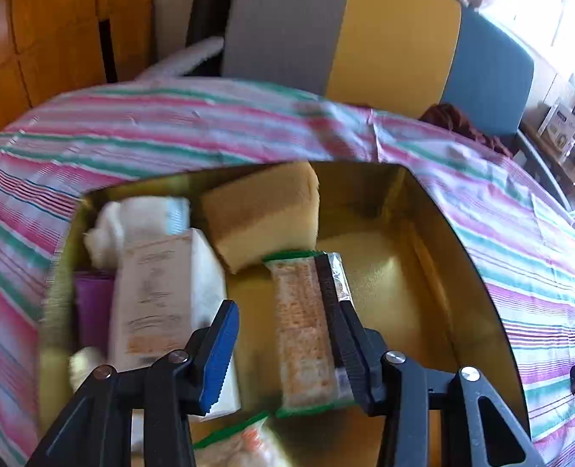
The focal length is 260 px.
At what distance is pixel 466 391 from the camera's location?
53 millimetres

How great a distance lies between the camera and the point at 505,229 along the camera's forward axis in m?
0.271

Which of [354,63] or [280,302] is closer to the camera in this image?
[280,302]

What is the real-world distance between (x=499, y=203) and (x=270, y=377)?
0.387 meters

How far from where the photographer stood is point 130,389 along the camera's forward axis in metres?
0.059

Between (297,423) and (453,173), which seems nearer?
(297,423)

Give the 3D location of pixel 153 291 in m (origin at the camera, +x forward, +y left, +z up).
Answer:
(0.120, 0.069, -0.029)

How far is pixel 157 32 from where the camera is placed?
885 millimetres

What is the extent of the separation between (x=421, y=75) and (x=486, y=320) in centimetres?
82.8

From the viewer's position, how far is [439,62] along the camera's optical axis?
0.609m

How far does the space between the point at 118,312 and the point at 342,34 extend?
0.880m

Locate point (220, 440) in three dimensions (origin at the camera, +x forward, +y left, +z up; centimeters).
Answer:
(10.4, 3.6, -11.0)

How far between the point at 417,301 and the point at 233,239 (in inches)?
5.86

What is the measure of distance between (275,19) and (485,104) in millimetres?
766

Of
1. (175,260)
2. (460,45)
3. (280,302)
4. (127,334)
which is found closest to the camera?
(127,334)

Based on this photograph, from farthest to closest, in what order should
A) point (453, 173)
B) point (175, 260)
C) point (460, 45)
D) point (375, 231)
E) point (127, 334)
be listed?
point (460, 45) → point (453, 173) → point (375, 231) → point (175, 260) → point (127, 334)

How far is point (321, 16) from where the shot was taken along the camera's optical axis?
1.991 feet

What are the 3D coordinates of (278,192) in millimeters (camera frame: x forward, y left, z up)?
(170, 6, 27)

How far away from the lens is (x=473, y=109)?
2.198 feet

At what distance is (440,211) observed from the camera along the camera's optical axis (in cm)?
17.9

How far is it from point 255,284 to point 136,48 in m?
1.237

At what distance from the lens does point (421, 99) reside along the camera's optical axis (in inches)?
27.88

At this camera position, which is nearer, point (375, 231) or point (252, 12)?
point (375, 231)
